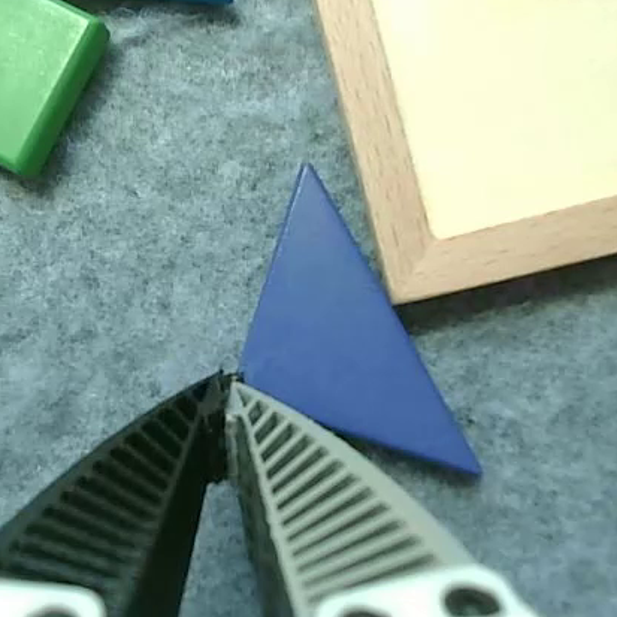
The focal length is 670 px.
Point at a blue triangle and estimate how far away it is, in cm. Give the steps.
Pixel: (329, 347)
Edges: (262, 390), (396, 317)
Apparent size = √((396 - 262)² + (390 - 317)²) = 153 px
True size ≈ 2.8 cm
Depth = focal length × true size / apparent size = 670 × 2.8 / 153 = 12.3 cm
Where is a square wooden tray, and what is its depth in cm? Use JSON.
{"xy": [532, 81], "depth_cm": 12.8}
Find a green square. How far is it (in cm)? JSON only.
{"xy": [0, 61], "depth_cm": 13.6}
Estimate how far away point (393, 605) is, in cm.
7.2
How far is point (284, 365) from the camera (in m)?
0.126
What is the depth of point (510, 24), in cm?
13.0
